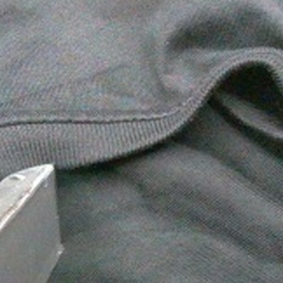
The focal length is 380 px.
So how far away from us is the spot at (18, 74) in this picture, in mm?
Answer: Roughly 143 mm from the viewpoint.
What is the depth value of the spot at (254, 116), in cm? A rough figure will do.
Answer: Close to 11 cm.
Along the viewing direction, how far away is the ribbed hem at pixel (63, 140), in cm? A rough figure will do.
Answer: Estimated at 11 cm.
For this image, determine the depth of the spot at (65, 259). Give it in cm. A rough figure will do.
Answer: Depth: 10 cm.
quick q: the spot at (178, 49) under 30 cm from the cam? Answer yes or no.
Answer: yes
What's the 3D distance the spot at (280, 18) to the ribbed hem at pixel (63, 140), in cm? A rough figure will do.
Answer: About 8 cm apart.
